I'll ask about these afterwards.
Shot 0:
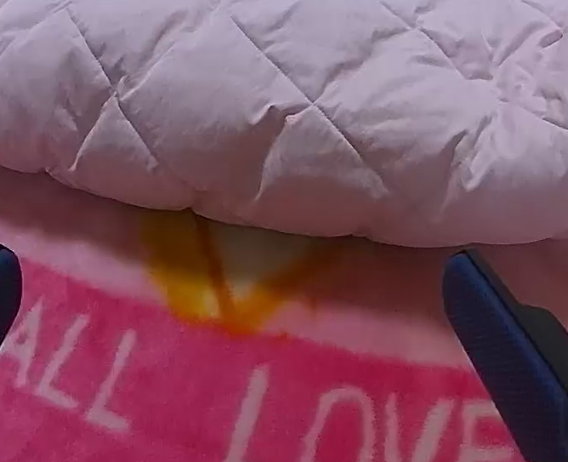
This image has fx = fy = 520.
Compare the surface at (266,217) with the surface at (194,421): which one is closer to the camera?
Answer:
Looks like the surface at (194,421).
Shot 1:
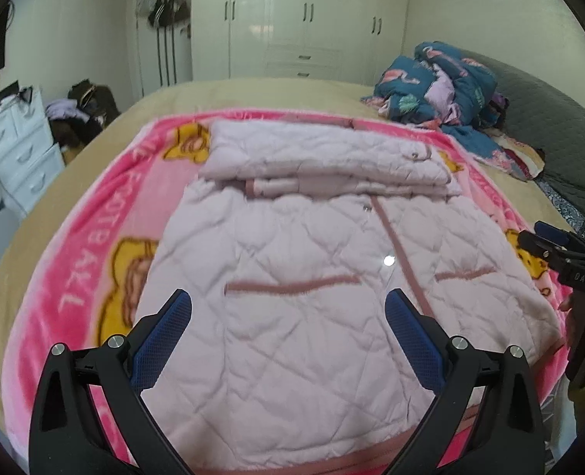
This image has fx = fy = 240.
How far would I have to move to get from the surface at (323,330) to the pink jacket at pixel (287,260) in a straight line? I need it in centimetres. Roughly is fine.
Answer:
Around 9 cm.
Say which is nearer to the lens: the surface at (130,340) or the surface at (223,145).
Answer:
It looks like the surface at (130,340) is nearer.
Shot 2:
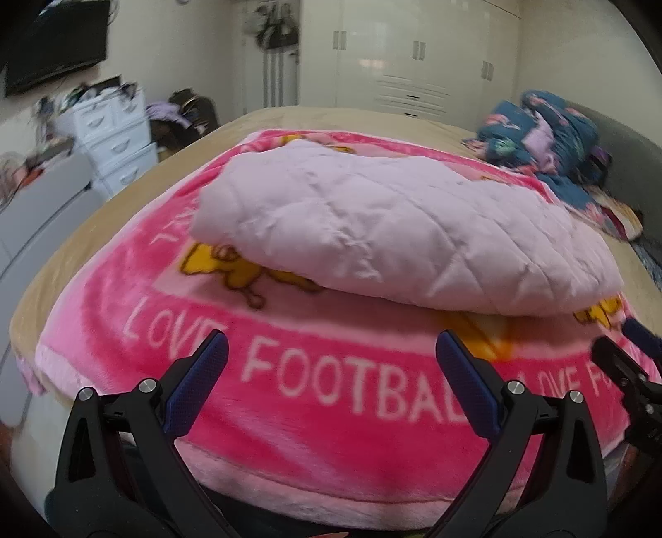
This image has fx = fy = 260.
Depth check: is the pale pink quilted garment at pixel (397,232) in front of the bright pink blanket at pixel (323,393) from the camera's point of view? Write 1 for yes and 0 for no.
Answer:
0
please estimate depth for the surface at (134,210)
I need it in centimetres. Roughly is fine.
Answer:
I'd estimate 40 cm.
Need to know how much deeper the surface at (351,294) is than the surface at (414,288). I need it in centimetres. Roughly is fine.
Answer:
About 5 cm further away.
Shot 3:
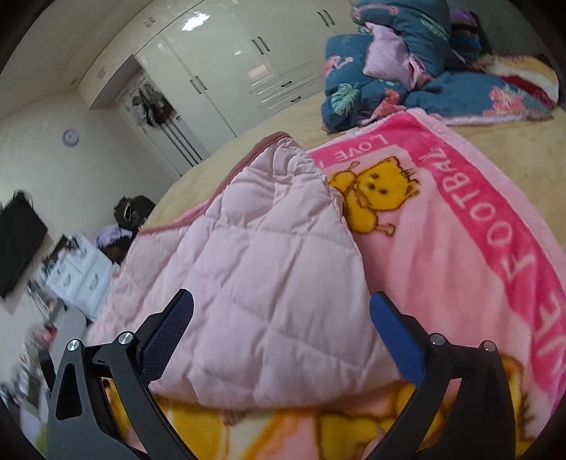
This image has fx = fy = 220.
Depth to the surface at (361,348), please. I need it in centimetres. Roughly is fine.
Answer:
13 cm.
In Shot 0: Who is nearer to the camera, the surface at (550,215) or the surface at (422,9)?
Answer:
Pretty sure it's the surface at (550,215).
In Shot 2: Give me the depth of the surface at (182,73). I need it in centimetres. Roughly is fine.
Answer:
158 cm, roughly.
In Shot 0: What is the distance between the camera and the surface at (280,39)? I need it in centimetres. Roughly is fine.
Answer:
Its depth is about 24 cm.
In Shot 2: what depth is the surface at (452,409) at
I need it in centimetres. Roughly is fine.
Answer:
18 cm, roughly.
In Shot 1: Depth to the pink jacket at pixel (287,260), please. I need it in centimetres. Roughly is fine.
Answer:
I'd estimate 27 cm.
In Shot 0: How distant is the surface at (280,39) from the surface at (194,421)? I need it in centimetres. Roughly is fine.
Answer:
I'd say 18 cm.
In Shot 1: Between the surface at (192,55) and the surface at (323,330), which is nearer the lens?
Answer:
The surface at (323,330), it seems.
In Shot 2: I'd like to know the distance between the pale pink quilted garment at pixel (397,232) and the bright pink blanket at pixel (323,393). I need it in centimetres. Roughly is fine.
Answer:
15 cm or so.
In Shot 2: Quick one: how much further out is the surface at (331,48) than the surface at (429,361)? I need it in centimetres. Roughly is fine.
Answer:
167 cm behind.
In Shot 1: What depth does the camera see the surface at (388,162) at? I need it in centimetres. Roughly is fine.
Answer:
Approximately 36 cm.
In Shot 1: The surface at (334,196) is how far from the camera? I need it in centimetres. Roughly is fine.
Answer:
Approximately 36 cm.
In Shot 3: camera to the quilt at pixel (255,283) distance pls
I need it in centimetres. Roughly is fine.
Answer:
Estimated at 18 cm.
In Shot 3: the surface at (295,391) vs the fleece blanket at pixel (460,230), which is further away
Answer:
Probably the fleece blanket at pixel (460,230).
